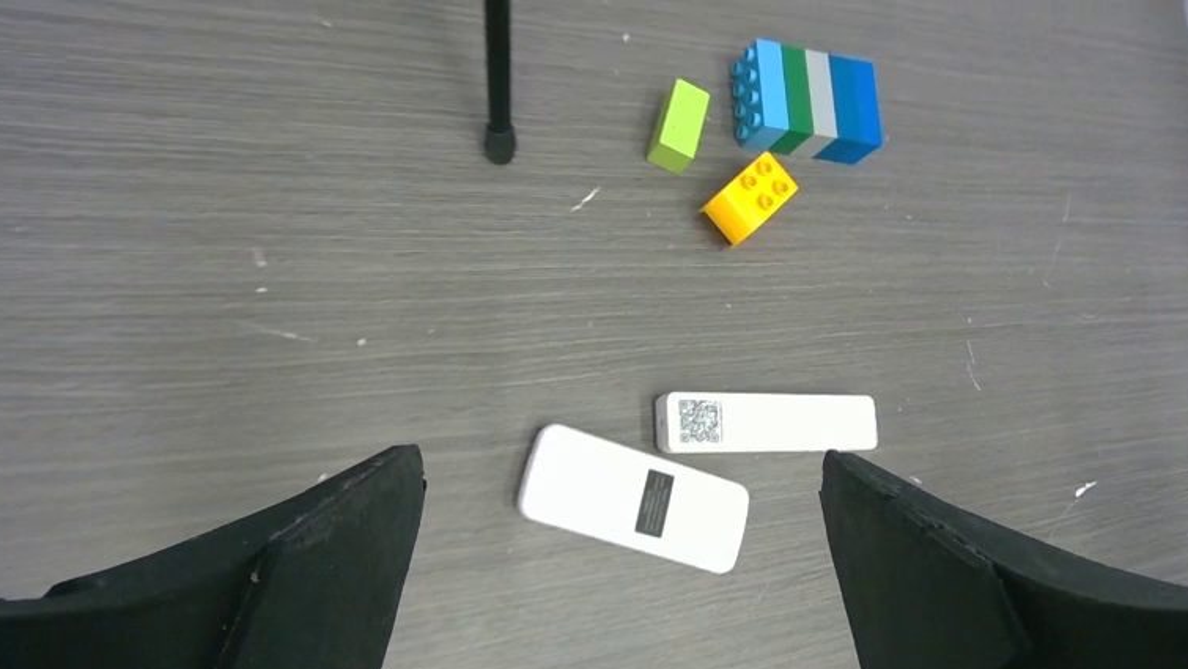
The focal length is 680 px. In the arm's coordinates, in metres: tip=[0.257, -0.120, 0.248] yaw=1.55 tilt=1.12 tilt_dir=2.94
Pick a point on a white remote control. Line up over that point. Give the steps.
White remote control: at (606, 491)
Going straight down, the gripper lands at: (471, 500)
Error right in the image ≈ 0.072 m
Error up in the image ≈ 0.004 m
Image right, in the arm's axes = (cos(yaw), sin(yaw)) = (cos(1.55), sin(1.55)) = (0.021, 1.000)
Image up, in the arm's axes = (-sin(yaw), cos(yaw)) = (-1.000, 0.021)
Move = error right * image right + error up * image up = 0.072 * (0.021, 1.000) + 0.004 * (-1.000, 0.021) = (-0.002, 0.072) m
New position = tip + move = (0.257, -0.120) + (-0.002, 0.072) = (0.255, -0.048) m
Length of the move = sqrt((-0.002)^2 + 0.072^2) = 0.072 m
Already lined up (within 0.02 m)? 0.072 >= 0.02, so no
